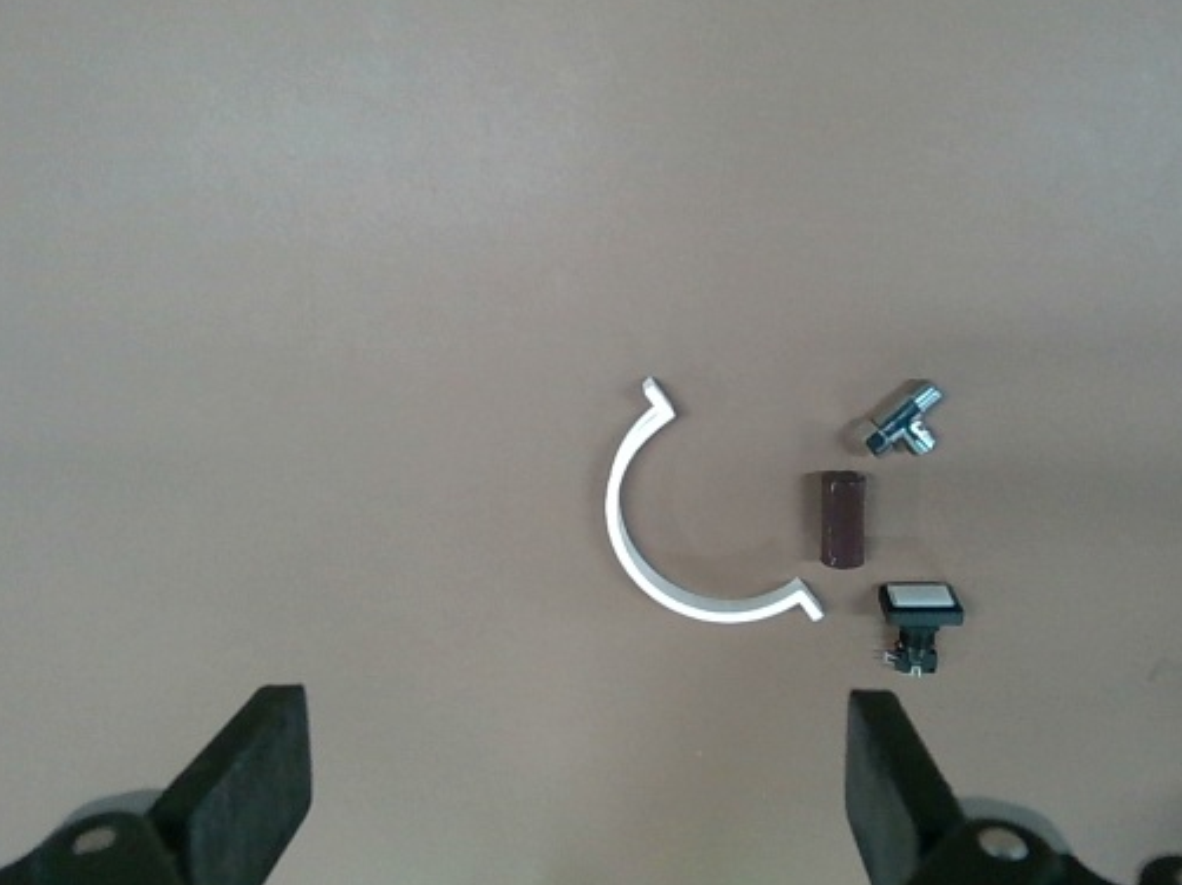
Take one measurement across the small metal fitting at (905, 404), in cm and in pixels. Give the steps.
Physical span ≈ 4.4 cm
Endpoints: (900, 445), (909, 382)
Span in pixels = √((909 - 900)² + (445 - 382)²) = 64 px
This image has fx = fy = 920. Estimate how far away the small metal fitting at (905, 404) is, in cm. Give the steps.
Distance = focal length × physical span / span in pixels = 920 × 4.4 / 64 = 63.3 cm
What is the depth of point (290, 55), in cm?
59.0
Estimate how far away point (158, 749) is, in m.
0.698
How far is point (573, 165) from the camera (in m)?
0.593
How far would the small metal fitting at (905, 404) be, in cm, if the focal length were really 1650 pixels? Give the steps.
Distance = focal length × physical span / span in pixels = 1650 × 4.4 / 64 = 113.4 cm
